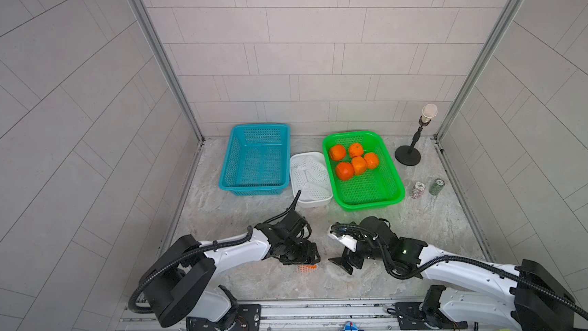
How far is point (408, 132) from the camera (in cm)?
125.1
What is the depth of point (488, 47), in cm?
89.9
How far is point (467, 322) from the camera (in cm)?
59.1
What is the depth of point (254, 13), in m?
0.840
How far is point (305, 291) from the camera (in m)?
0.793
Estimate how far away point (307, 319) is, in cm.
74.9
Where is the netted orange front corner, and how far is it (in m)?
(371, 160), 1.057 m
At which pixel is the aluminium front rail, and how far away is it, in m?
(277, 319), 0.747 m
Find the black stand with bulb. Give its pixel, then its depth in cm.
(409, 156), 114.0 cm
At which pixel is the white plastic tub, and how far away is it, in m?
(309, 170), 1.004 m
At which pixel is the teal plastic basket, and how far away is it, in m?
(256, 161), 1.125 m
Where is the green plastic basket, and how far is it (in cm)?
(363, 174), 107.6 cm
